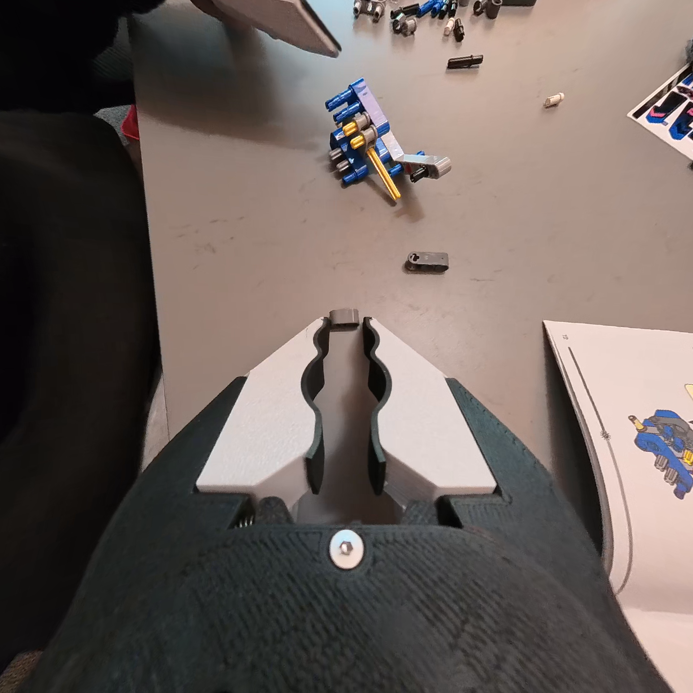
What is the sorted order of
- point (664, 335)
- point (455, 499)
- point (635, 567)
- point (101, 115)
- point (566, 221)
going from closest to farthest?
point (455, 499) → point (635, 567) → point (664, 335) → point (566, 221) → point (101, 115)

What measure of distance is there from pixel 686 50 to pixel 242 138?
0.333 meters

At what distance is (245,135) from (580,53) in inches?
9.90

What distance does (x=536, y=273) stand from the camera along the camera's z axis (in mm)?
166

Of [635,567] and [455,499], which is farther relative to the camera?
[635,567]

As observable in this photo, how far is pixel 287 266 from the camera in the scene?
0.543 ft

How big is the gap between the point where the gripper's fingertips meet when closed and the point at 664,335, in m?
0.168

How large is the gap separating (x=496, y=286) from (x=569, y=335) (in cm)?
4.4

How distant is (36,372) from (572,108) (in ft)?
1.173

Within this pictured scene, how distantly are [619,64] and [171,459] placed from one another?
1.192 ft

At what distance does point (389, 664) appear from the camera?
0.038 metres

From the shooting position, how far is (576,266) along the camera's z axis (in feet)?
0.548

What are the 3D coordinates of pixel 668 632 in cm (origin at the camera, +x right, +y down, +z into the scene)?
(12.9, 11.5, 11.7)

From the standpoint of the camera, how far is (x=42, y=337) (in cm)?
14.4

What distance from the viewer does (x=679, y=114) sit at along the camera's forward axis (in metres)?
0.199

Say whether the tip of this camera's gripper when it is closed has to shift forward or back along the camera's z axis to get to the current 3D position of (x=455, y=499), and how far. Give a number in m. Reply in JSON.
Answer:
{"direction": "back", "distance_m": 0.091}

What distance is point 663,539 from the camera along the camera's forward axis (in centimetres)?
10.9

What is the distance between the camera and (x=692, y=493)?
113 millimetres

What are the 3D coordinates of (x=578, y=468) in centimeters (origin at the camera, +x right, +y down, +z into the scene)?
(11.0, 5.8, 13.8)

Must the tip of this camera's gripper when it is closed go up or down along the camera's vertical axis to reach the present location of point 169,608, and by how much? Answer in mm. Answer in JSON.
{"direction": "down", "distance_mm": 53}

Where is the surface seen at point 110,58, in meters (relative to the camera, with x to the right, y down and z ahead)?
(-0.207, -0.253, 0.255)

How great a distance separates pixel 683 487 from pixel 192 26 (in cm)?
40.0

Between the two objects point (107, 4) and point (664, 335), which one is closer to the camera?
point (664, 335)

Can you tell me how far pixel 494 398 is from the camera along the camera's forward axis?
14.6cm

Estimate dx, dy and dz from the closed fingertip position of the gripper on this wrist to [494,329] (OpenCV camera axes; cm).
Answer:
(8.0, 0.5, 0.4)

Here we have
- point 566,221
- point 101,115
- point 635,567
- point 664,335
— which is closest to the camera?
point 635,567
